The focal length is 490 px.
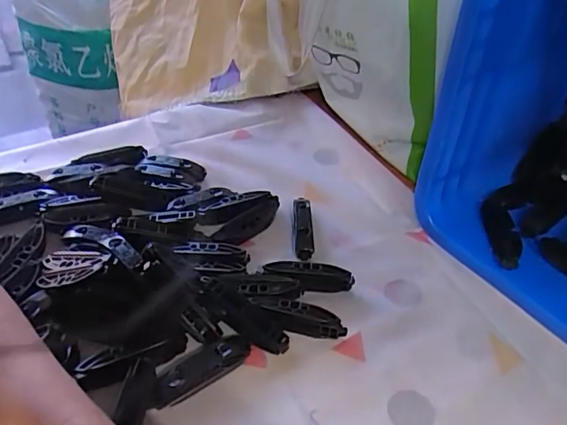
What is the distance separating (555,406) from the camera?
0.345 meters

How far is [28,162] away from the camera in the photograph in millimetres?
537

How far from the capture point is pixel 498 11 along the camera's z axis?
1.155 ft

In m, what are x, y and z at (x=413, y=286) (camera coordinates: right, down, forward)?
(0.112, 0.064, 0.425)

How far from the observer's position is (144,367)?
1.148 ft

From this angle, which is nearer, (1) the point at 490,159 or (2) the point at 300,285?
(2) the point at 300,285

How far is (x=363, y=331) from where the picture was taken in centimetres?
39.2

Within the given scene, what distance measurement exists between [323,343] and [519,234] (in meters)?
0.202

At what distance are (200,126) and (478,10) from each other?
0.351 m

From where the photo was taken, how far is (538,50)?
0.417 meters

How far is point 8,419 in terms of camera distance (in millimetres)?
223

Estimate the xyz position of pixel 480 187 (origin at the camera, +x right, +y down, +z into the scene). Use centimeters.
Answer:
(19.1, -2.4, 47.8)

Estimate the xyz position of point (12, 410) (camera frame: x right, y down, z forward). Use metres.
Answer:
(-0.123, 0.090, 0.224)

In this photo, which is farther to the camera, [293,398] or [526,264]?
[526,264]

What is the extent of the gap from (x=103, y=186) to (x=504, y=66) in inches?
14.27

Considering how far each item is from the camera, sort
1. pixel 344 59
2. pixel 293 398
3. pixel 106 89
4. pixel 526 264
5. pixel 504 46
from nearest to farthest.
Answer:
1. pixel 293 398
2. pixel 504 46
3. pixel 526 264
4. pixel 344 59
5. pixel 106 89

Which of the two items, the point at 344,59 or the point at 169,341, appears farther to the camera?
the point at 344,59

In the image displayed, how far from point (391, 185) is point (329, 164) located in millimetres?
74

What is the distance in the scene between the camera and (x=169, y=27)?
0.785 metres

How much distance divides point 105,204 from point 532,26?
398 mm

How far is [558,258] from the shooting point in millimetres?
416

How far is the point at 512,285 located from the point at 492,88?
16.7 cm

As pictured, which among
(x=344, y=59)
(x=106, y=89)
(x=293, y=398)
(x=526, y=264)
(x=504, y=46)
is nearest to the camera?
(x=293, y=398)
